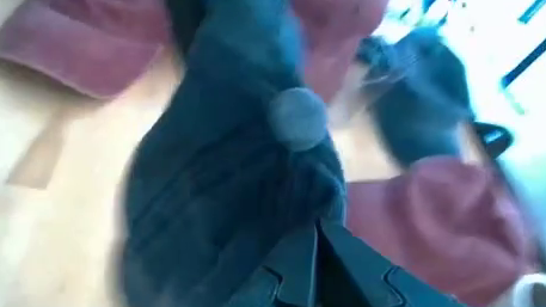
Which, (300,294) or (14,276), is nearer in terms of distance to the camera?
(300,294)

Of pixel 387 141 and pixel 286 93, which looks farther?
pixel 387 141

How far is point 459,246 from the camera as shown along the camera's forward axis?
0.385m

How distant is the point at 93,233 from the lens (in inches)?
12.76

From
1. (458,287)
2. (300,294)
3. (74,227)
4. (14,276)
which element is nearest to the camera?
(300,294)

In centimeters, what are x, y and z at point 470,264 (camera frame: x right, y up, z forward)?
(19.6, -11.1, 37.5)

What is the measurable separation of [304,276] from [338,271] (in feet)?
0.038

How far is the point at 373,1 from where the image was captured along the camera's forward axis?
48.9 centimetres

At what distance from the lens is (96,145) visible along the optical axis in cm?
37.8

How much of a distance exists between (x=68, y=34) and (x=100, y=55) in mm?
34

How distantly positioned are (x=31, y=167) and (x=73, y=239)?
0.257 feet

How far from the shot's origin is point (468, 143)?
0.641m

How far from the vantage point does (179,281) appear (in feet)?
0.427

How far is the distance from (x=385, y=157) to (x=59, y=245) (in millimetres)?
406

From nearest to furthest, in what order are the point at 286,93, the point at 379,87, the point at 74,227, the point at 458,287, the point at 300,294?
1. the point at 300,294
2. the point at 286,93
3. the point at 74,227
4. the point at 458,287
5. the point at 379,87

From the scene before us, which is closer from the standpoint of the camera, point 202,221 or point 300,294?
point 300,294

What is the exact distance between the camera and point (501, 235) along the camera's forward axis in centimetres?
40.9

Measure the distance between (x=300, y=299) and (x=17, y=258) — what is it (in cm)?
30.8

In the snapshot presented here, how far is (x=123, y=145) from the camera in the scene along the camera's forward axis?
1.279 feet

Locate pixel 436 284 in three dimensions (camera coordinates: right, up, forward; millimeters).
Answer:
(168, -135, 388)

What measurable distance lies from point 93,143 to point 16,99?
84 millimetres

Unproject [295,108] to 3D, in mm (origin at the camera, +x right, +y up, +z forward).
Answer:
(7, 13, 116)

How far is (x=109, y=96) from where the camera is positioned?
0.413 m
